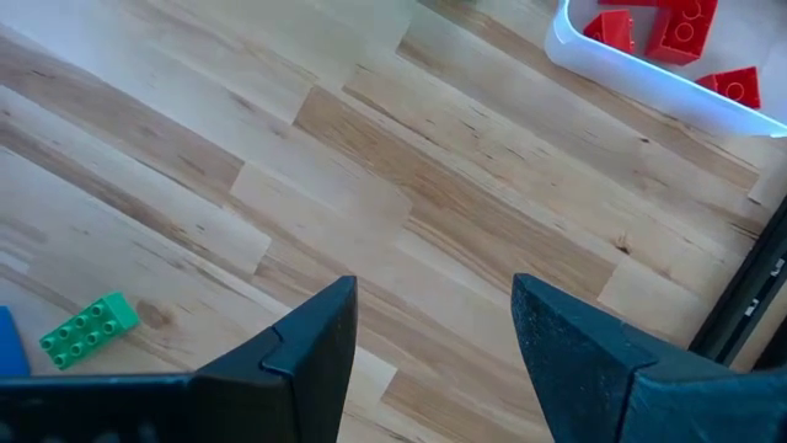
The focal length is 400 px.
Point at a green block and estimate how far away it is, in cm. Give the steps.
Position in the image: (107, 318)
Edge pixels: (78, 314), (99, 347)
Span in pixels = sqrt((99 - 78)^2 + (347 - 314)^2) = 39 px
True span: about 3.1 cm
Depth = focal length * true span / span in pixels = 400 * 3.1 / 39 = 31.8 cm
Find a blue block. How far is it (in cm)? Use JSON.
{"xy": [15, 368], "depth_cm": 33.4}
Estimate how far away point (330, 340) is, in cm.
7.7
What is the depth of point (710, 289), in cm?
32.8
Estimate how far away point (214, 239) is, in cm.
33.1
